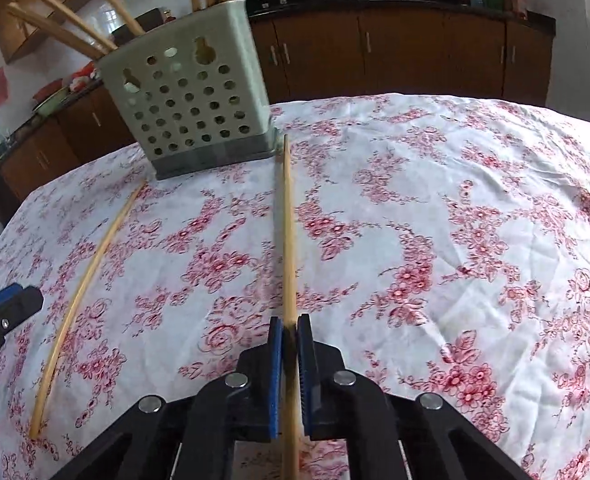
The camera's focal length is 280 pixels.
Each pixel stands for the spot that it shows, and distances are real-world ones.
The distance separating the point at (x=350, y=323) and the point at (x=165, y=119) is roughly 21.8 cm.
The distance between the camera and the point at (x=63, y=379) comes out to 12.2 cm.
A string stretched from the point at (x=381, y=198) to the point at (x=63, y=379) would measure 25.0 cm.
